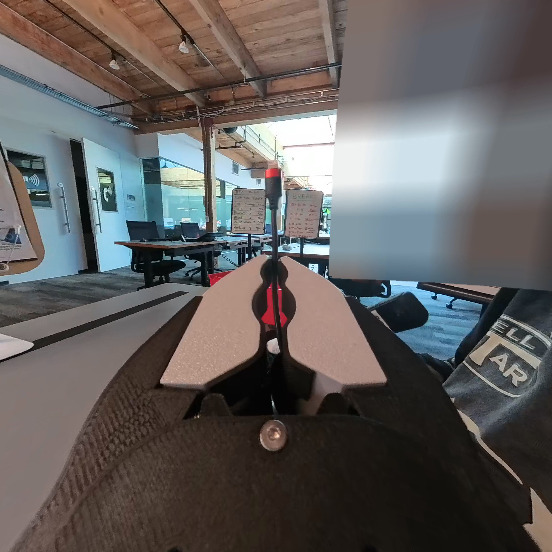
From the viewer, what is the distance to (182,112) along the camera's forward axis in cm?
463.7

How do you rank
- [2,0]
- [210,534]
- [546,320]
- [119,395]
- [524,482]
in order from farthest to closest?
[2,0], [546,320], [524,482], [119,395], [210,534]

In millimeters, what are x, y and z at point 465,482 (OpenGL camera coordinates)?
(37, -41, -46)

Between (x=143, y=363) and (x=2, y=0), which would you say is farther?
(x=2, y=0)

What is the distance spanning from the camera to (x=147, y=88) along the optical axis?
4371 mm

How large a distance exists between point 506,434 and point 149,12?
4.550 m

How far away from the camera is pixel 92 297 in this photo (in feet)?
9.843

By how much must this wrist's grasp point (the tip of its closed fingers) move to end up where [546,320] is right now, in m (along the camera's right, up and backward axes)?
(0.237, -0.049, -0.059)

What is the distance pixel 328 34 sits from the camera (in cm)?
272.1

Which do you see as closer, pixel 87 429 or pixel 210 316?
pixel 87 429

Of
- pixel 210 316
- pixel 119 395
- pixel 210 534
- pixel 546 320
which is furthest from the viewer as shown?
pixel 546 320

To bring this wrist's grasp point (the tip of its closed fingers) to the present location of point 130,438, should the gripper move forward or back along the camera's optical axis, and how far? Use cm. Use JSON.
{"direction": "back", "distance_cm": 9.1}

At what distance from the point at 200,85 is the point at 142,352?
5601 mm

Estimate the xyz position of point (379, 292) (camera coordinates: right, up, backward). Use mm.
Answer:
(985, -154, -2195)

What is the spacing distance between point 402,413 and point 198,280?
4.233m

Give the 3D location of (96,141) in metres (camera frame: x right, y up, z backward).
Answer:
(-3.441, 2.571, -4.431)

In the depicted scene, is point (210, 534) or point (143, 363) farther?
point (143, 363)

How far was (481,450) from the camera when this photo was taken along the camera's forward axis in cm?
17.2

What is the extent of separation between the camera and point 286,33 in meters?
3.035

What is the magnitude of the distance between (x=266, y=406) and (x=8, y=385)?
1.311ft

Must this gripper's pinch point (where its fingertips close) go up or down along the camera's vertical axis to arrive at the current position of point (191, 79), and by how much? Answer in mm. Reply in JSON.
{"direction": "up", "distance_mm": 3399}

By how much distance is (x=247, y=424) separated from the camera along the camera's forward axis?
0.051m

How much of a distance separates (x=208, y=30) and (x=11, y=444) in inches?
174.34

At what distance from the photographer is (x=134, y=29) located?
297.9 cm

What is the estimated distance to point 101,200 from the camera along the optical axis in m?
4.496

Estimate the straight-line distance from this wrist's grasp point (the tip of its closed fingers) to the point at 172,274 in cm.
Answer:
479.5

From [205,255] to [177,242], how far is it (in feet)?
2.421
